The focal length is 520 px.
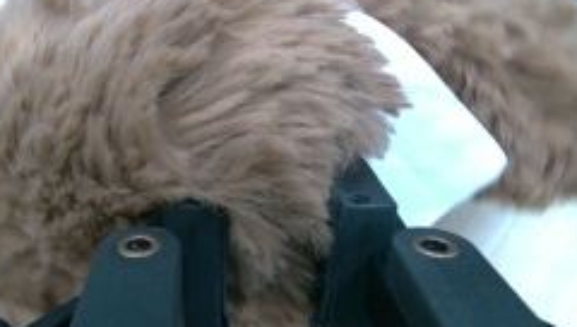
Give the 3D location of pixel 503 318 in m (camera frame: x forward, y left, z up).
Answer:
(0.062, -0.023, -0.017)

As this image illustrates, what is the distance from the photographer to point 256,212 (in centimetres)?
8.6

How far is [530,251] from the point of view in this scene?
24.0 centimetres

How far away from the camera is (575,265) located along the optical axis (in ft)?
0.78

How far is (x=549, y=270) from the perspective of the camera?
0.772 ft

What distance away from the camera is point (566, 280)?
23.3 cm

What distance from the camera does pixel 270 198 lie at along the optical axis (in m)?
0.09

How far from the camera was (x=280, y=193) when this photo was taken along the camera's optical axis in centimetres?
8.6

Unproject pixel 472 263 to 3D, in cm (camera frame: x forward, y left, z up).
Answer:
(7.3, -2.3, -1.3)

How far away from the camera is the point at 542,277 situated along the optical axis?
0.764 ft

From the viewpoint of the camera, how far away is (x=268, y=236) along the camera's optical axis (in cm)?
8.7
